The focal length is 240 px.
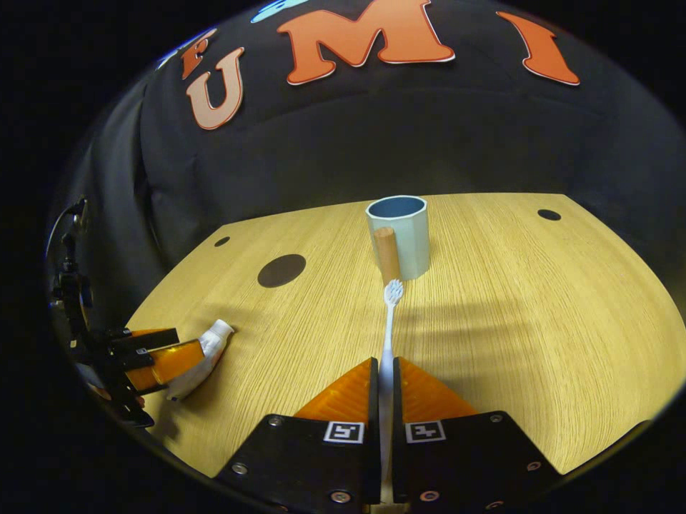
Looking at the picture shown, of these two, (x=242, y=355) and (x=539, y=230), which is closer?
(x=242, y=355)

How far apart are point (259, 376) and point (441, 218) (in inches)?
17.06

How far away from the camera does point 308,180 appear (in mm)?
568

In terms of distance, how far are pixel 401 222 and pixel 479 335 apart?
168mm

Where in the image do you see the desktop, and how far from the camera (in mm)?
(549,215), 330 mm

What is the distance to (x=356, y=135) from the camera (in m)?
0.443

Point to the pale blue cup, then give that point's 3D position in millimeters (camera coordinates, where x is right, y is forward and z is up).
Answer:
[405, 235], at (73, 260, 28)

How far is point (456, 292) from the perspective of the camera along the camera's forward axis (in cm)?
25.8

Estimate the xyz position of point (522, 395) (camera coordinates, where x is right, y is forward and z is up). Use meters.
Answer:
(0.155, 0.121, -0.145)

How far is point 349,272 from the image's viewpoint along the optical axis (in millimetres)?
351

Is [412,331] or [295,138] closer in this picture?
[412,331]

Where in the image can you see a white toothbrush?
(390,314)

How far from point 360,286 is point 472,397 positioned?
0.712ft

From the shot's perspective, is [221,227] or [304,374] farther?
[221,227]

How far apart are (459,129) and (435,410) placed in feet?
1.689

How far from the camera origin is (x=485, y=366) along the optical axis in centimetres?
16.5

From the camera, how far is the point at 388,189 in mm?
533

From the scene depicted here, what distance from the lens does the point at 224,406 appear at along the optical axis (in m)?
0.192

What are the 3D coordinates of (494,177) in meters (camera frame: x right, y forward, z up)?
(0.344, 0.418, 0.219)

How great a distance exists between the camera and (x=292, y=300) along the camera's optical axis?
32.7 centimetres
